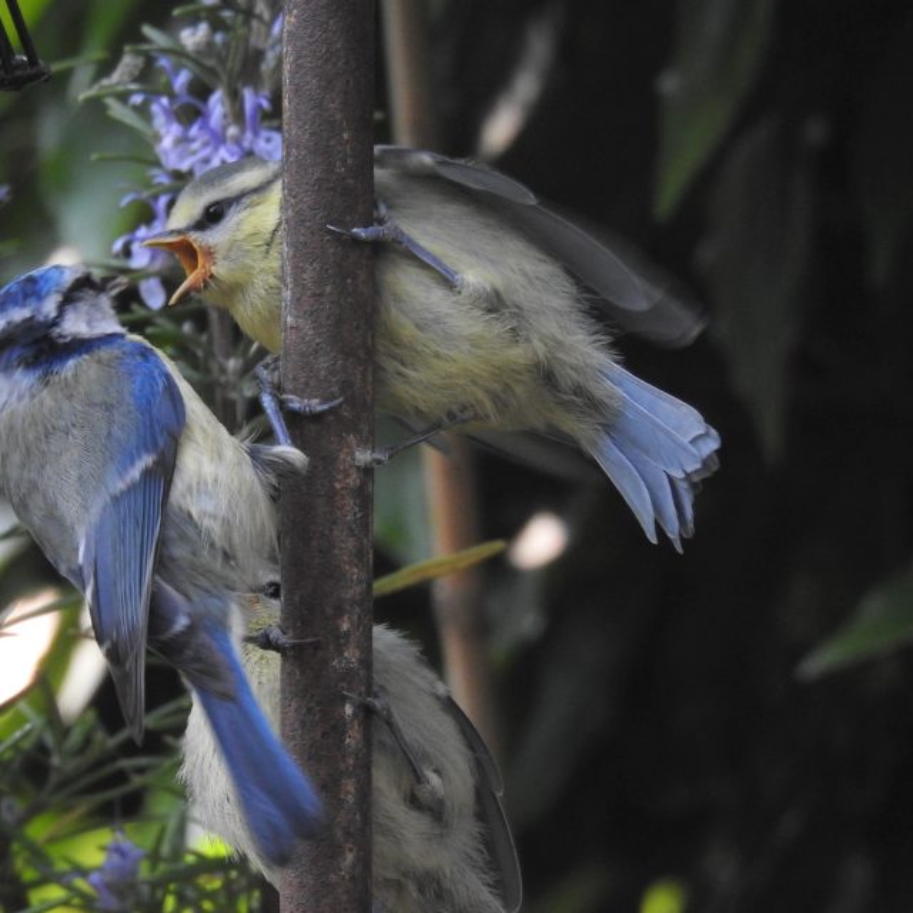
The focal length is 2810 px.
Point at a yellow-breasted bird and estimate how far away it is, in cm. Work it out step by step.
Position in the image: (477, 313)
Endpoints: (191, 181), (718, 435)
Apparent span = √((718 - 191)² + (435 - 181)²) = 585 px
Actual span ≈ 10.0 cm
Distance from the camera = focal length · actual span / apparent span = 2810 · 10.0 / 585 = 48.0 cm
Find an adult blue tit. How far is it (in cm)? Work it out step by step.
Position in the image: (140, 512)
Endpoints: (26, 276), (298, 836)
Apparent span = √((298 - 26)² + (836 - 276)²) = 623 px
Actual span ≈ 10.7 cm
Distance from the camera = focal length · actual span / apparent span = 2810 · 10.7 / 623 = 48.3 cm
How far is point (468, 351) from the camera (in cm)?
47.5
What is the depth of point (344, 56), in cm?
42.1
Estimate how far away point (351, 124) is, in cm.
42.2
